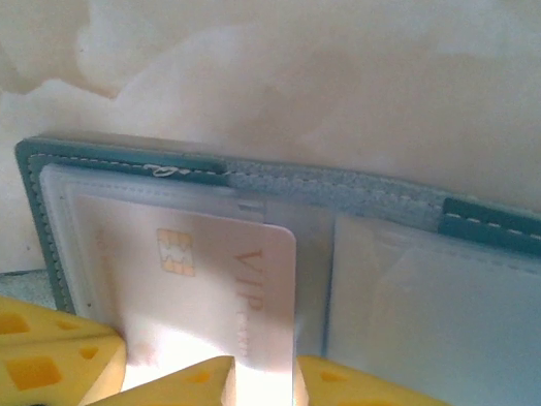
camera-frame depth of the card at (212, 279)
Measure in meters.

0.090m.

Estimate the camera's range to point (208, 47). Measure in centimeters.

7.8cm.

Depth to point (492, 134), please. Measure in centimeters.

6.7cm.

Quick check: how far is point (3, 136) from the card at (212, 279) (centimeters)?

6.9cm.

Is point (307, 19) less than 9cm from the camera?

Yes.

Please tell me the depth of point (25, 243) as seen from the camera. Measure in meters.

0.121m.

